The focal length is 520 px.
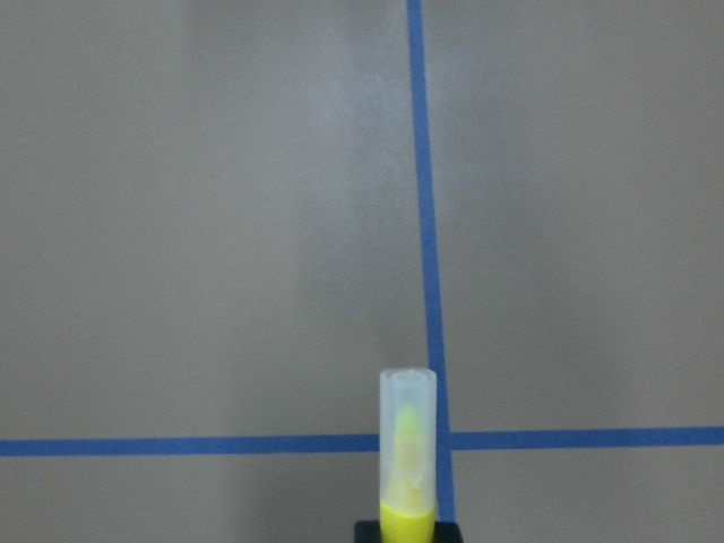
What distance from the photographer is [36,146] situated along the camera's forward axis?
0.377 m

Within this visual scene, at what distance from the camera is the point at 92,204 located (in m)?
0.363

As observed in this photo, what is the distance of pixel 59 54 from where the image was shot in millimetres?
391

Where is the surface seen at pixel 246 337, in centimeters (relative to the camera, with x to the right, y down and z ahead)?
(-7.4, 4.4, 33.3)

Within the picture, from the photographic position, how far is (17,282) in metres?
0.357

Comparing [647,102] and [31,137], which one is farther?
[31,137]

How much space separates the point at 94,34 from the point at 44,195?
0.421 ft

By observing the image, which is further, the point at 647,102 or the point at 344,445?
the point at 647,102

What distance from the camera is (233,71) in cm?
37.3

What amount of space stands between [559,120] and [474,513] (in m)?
0.249

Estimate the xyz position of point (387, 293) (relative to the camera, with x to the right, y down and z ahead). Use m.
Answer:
(0.016, 0.015, 0.330)

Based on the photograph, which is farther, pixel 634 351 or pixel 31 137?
pixel 31 137

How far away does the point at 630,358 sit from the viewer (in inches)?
12.13

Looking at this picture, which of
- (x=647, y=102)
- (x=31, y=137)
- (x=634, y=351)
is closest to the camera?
(x=634, y=351)

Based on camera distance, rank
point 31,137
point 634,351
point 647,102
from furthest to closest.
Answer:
point 31,137, point 647,102, point 634,351

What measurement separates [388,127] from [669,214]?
18.5 centimetres

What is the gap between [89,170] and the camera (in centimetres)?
36.9

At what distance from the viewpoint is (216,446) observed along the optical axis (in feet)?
1.056

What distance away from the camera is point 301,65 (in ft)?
1.208

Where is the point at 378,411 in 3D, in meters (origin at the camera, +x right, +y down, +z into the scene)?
(0.010, 0.086, 0.316)

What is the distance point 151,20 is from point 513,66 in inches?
10.48

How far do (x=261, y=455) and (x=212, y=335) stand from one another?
0.081m

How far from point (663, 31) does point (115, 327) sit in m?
0.412
